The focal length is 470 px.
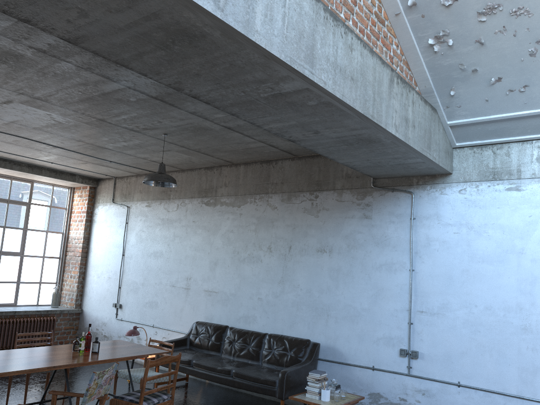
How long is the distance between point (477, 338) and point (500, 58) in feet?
10.7

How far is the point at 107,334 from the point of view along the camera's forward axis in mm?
10109

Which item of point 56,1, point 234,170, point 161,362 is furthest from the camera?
point 234,170

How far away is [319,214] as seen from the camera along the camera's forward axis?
7.32m

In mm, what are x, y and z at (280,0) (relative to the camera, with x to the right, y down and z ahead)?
(69, -1366, 3160)

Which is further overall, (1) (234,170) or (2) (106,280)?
(2) (106,280)

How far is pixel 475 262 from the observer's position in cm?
583

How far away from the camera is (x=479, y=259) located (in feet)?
19.0

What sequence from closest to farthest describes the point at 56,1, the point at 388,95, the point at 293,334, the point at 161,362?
the point at 56,1 → the point at 388,95 → the point at 161,362 → the point at 293,334

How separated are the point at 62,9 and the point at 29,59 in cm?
223

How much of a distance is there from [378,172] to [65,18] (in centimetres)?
455

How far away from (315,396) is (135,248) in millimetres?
5554

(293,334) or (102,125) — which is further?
(293,334)

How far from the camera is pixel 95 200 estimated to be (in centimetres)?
1119

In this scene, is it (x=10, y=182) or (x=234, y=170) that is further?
(x=10, y=182)

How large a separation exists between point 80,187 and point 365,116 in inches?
356

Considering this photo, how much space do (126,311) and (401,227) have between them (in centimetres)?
621

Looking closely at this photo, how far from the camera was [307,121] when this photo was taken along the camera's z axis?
14.5 ft

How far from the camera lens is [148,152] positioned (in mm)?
8161

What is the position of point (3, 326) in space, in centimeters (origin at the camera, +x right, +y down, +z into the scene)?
(-530, 246, 932)

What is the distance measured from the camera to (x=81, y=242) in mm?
10993

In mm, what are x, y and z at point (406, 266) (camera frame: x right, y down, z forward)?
(1850, 863, 6348)

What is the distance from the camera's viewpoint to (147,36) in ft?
9.68
